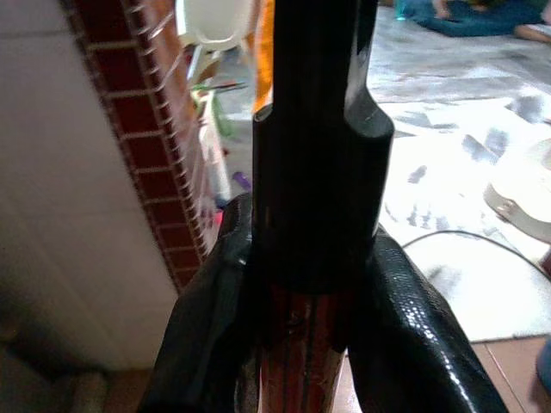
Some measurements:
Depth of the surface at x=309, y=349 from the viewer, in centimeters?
7.4 centimeters

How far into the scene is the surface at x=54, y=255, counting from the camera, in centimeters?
58.1 centimeters

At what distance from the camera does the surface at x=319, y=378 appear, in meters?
0.081 meters

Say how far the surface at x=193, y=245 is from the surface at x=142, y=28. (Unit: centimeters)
31.9 centimeters

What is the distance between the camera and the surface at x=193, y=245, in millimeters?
561 millimeters

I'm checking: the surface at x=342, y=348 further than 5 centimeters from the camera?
yes

